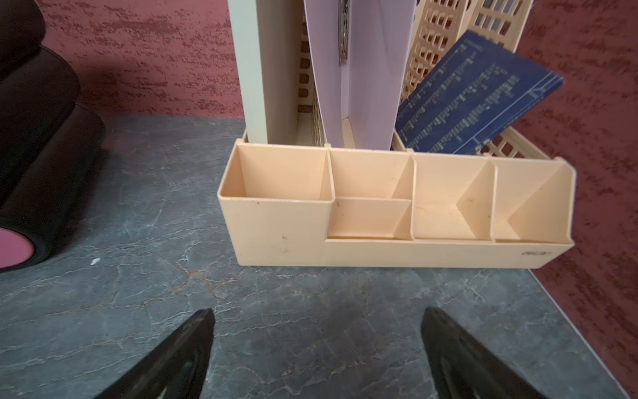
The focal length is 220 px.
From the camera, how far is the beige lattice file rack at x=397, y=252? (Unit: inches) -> 8.3
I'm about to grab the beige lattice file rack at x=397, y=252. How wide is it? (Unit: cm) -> 10.7
